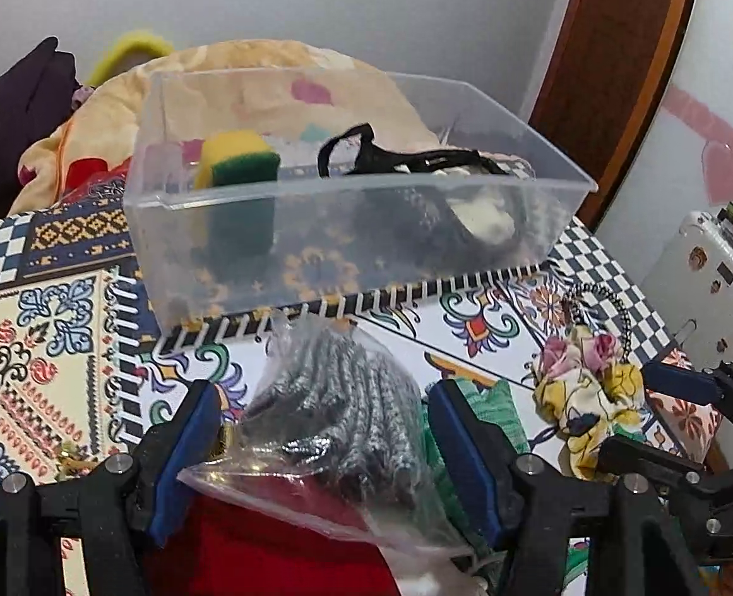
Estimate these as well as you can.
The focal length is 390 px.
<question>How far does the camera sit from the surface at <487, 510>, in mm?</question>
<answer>68 mm</answer>
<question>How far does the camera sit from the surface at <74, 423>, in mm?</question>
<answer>126 mm</answer>
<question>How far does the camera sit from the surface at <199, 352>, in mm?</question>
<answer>165 mm</answer>
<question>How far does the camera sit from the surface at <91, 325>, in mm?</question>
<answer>159 mm</answer>
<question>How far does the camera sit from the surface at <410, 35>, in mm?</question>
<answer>1489 mm</answer>
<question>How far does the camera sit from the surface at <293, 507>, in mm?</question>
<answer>86 mm</answer>
